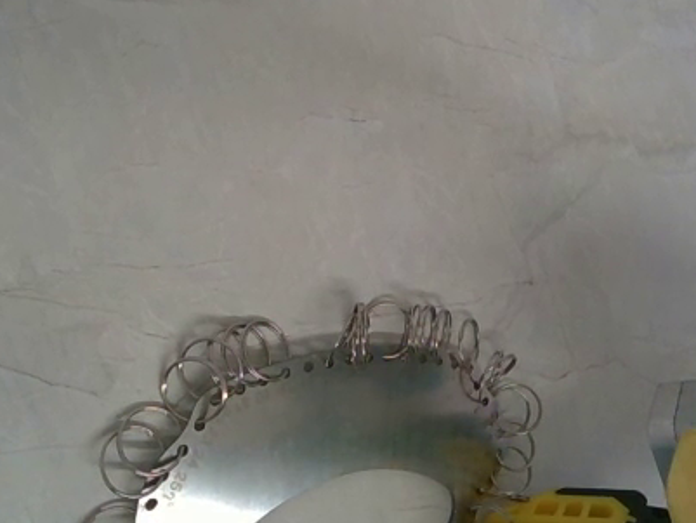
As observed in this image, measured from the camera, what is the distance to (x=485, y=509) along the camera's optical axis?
32.2 cm

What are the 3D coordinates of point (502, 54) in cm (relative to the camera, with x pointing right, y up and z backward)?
(7.5, 10.0, -32.5)

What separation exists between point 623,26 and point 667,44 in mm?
44

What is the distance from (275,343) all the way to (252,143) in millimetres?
75

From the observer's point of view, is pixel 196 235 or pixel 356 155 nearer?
pixel 196 235

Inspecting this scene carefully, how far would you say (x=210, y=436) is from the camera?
0.243 meters

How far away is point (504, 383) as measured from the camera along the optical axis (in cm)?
33.0

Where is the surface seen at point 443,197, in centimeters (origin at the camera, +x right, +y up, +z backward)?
(4.2, 2.9, -30.5)

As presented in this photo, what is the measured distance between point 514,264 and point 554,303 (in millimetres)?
36

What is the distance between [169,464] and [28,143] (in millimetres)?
116

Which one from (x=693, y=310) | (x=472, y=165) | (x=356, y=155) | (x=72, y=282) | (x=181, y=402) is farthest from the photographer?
(x=693, y=310)

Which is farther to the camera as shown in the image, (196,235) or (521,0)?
(521,0)

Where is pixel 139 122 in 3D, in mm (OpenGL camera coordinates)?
(-70, 47, -224)

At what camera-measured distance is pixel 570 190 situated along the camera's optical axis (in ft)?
1.171

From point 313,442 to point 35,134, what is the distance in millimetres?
151

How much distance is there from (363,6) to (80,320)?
0.167 meters

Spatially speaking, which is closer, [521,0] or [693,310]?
[521,0]

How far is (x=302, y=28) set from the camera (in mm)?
260

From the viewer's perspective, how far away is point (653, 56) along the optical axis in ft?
1.310

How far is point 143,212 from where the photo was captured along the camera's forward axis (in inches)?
8.92

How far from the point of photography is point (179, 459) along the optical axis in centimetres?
23.7

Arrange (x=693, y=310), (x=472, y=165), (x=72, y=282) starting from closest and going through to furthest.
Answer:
1. (x=72, y=282)
2. (x=472, y=165)
3. (x=693, y=310)

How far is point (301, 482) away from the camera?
0.266 m
